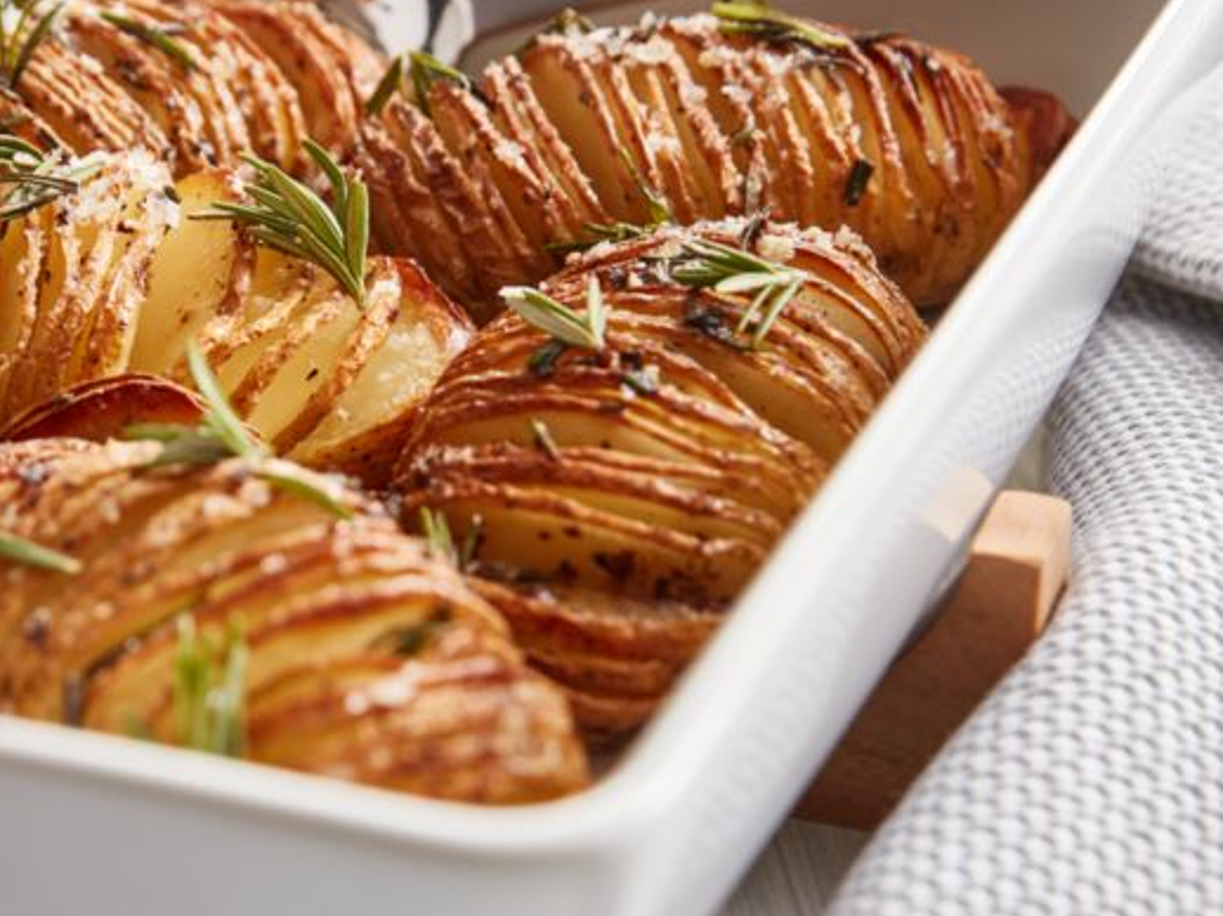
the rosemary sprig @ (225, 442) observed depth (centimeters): 42.7
